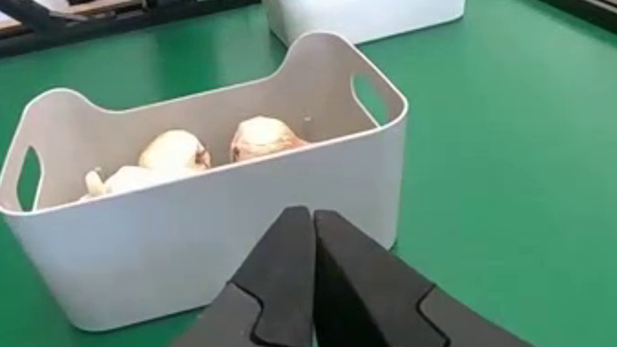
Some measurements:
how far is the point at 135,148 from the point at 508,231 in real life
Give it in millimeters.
227 millimeters.
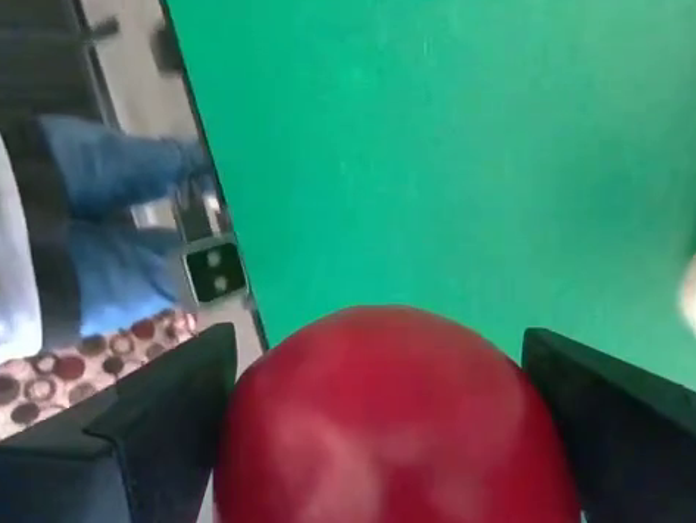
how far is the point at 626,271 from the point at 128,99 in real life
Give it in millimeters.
2038 millimeters.
